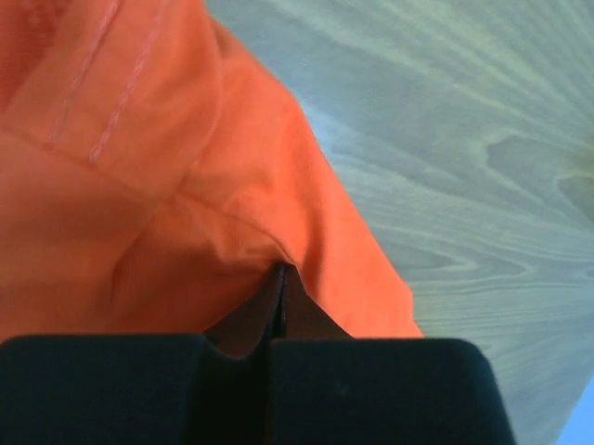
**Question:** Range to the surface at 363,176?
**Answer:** about 163 mm

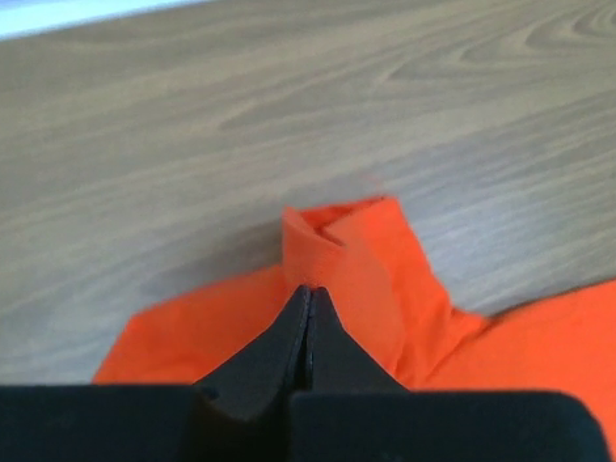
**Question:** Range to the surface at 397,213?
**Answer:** about 270 mm

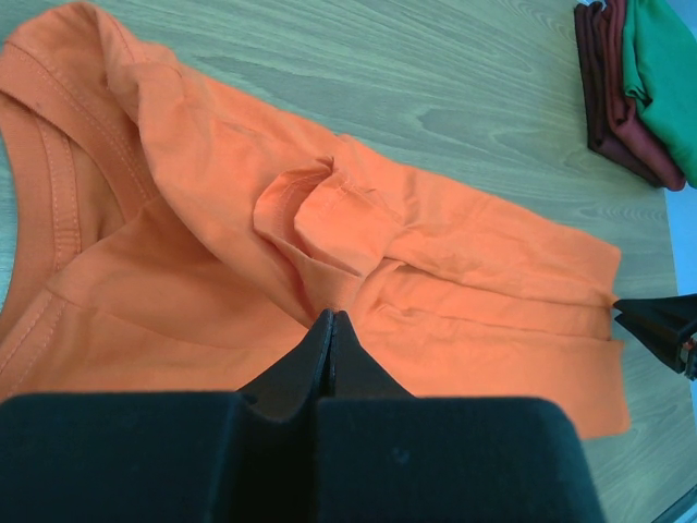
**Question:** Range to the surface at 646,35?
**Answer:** about 533 mm

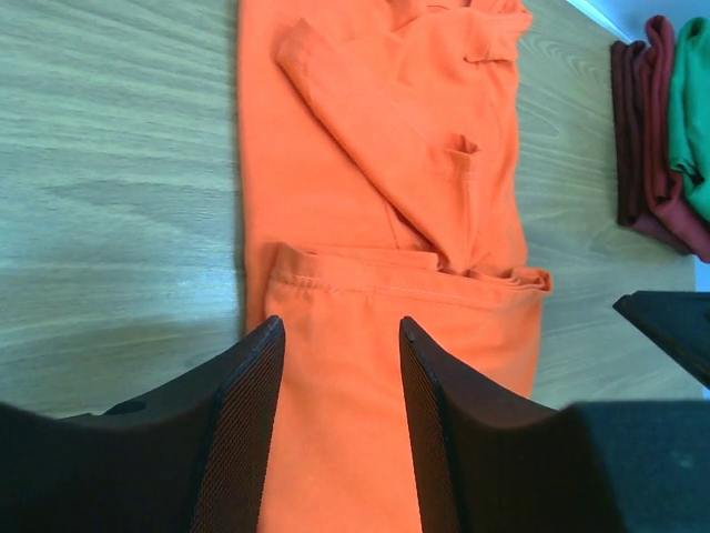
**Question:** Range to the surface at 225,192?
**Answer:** about 208 mm

